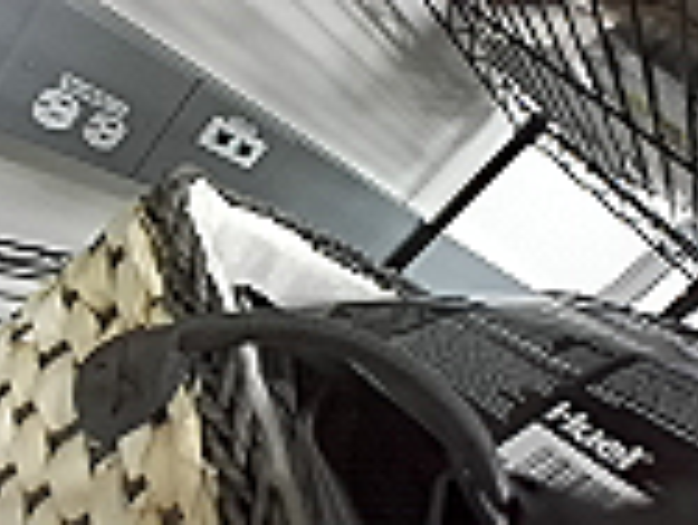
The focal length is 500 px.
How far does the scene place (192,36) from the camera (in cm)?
48.9

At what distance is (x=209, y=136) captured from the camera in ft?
1.691

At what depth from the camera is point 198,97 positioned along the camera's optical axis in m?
0.484

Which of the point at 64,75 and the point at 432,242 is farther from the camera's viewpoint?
the point at 432,242

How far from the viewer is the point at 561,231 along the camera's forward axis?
1131 mm

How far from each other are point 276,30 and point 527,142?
40.9 cm

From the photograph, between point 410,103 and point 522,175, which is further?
point 522,175

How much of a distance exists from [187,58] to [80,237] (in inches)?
9.13

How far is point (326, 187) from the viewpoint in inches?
25.60

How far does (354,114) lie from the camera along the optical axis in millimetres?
649

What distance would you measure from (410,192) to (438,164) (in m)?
0.063

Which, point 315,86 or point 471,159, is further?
point 471,159

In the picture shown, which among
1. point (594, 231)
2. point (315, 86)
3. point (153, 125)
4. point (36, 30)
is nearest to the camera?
point (36, 30)

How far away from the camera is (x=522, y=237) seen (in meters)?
1.062

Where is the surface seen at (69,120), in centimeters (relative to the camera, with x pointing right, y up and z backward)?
(-23.5, 12.0, -44.3)

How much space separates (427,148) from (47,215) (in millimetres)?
500

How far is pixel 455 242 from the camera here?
35.09 inches

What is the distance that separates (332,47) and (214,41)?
133 millimetres

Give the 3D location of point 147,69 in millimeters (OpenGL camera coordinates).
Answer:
(-171, 165, -445)

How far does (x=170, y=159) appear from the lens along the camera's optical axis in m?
0.512

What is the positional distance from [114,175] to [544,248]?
93.0 centimetres

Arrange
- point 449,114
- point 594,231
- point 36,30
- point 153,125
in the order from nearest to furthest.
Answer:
point 36,30
point 153,125
point 449,114
point 594,231

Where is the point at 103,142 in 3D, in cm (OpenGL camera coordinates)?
(-22.0, 10.8, -47.0)
